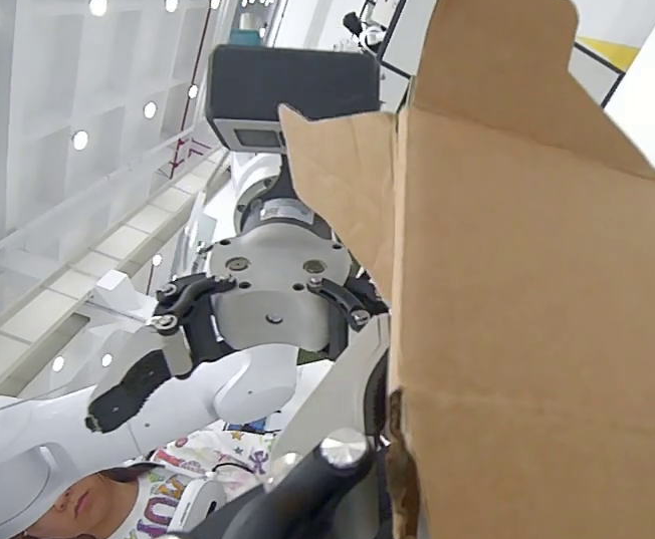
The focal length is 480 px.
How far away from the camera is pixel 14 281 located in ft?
18.303

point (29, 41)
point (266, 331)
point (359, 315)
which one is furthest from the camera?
point (29, 41)

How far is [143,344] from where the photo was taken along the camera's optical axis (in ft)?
0.738

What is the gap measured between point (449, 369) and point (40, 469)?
1.903 ft

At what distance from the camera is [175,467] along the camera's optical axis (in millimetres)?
954

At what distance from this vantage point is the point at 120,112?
20.597ft

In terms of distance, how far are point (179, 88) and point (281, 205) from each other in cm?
754.5

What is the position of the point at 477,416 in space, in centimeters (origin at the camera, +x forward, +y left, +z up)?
(6.1, -2.0, -2.0)

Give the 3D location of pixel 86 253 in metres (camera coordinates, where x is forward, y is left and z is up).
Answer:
(6.451, 2.945, 0.203)

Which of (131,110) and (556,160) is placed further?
(131,110)

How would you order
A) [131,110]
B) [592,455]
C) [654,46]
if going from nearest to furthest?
[592,455] < [654,46] < [131,110]

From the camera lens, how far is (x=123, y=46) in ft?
19.021

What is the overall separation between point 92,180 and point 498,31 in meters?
6.865

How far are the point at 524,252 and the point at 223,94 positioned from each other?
0.461 feet

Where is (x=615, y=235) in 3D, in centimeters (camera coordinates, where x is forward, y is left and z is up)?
(8.3, -5.4, 0.7)

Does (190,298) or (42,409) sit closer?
(190,298)

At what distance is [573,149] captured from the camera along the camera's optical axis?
3.98 inches

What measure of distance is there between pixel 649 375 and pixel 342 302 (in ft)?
0.544

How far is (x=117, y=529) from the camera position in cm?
87.5

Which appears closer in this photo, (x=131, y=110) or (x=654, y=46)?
(x=654, y=46)

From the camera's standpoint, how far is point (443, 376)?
0.066 m

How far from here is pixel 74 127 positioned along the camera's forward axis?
18.633 ft

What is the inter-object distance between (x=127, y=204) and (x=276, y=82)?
7187mm
